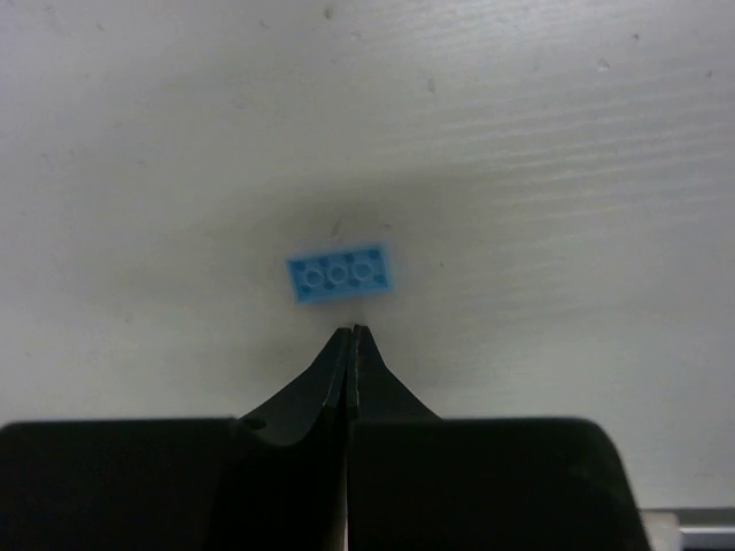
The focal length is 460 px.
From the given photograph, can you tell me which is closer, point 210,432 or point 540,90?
point 210,432

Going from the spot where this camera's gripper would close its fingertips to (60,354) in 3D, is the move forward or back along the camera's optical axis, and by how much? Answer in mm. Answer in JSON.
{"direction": "forward", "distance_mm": 22}

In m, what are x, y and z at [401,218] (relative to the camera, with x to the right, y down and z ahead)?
(0.010, -0.018, 0.137)

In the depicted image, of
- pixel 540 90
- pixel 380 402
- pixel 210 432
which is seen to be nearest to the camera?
pixel 210 432

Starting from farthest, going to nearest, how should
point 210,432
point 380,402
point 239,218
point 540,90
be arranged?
point 239,218, point 540,90, point 380,402, point 210,432

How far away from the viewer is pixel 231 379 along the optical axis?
165mm

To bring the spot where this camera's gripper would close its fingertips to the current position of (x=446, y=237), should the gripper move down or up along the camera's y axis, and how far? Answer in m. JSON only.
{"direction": "up", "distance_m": 0.032}

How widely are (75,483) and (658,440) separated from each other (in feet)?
0.573

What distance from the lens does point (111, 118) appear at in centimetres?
13.8

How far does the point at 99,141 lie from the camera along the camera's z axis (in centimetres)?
14.1

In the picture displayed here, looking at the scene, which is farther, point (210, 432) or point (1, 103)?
point (1, 103)

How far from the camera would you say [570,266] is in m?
0.136

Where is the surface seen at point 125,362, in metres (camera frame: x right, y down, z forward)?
(-0.091, 0.031, 0.169)

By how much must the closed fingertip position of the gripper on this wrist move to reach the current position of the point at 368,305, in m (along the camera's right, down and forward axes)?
(0.005, -0.010, -0.001)

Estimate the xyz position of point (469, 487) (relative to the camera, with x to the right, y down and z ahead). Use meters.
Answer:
(0.007, 0.014, 0.031)

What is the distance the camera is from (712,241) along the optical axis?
0.128m

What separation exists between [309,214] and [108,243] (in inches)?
2.81

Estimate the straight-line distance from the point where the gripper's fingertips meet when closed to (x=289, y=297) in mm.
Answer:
25

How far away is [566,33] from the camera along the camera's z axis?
115 millimetres

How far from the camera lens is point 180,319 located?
0.159 m

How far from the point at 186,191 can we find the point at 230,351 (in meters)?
0.057

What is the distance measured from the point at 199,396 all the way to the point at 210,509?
152mm

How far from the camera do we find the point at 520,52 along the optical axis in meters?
0.118

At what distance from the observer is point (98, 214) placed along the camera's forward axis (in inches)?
5.88

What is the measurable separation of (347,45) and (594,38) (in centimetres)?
6.4

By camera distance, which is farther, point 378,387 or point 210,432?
point 378,387

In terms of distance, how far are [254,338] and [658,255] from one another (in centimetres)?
13.0
